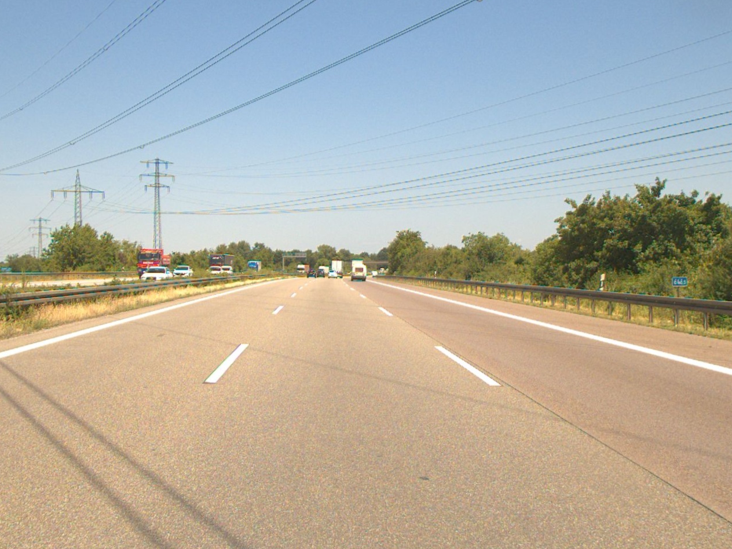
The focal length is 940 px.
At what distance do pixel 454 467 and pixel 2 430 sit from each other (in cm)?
429

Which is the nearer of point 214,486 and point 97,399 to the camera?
point 214,486

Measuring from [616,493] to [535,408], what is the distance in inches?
156

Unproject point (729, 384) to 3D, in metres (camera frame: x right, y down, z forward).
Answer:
(4.90, 1.42, 12.78)

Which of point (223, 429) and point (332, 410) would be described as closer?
point (223, 429)

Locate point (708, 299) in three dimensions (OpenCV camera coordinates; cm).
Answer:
(1035, 71, 2858)

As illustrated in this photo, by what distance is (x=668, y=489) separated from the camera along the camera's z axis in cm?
667

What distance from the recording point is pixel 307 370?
1426 cm

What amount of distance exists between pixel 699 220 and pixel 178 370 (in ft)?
115

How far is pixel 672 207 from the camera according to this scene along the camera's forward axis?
4358 cm

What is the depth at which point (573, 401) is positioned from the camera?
11.1m

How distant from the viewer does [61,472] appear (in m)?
6.87

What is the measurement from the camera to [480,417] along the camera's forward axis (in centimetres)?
987

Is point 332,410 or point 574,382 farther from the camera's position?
point 574,382

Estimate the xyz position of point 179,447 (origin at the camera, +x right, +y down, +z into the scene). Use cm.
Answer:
(-157, 139, 785)

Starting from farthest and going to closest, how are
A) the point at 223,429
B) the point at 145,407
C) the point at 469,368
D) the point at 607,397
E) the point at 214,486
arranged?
the point at 469,368, the point at 607,397, the point at 145,407, the point at 223,429, the point at 214,486

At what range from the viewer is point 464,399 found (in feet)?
36.7

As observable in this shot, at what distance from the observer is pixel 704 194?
45.9 meters

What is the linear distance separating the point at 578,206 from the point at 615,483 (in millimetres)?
43604

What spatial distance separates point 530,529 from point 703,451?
310cm

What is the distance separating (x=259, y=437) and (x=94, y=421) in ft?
6.51

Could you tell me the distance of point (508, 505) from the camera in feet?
20.2

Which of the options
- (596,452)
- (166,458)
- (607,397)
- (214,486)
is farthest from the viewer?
(607,397)
